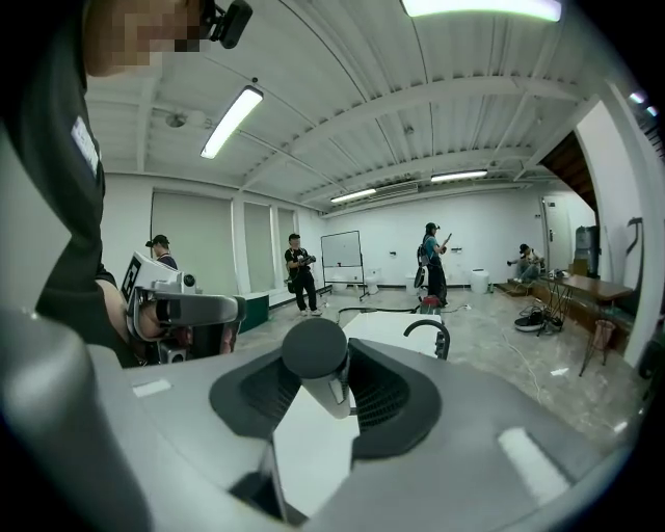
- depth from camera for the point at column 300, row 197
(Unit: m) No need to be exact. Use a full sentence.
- The distance from the camera to the point at column 300, row 197 comes out to 4.3m.
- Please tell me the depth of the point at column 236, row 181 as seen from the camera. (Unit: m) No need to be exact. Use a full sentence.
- The camera is separated from the point at column 236, row 181 by 2.8m.
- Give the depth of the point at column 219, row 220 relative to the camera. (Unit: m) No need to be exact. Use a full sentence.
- The point at column 219, row 220 appears at a camera distance of 2.9m.
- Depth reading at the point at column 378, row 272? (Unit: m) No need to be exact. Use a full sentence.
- The point at column 378, row 272 has a depth from the camera of 4.7m.
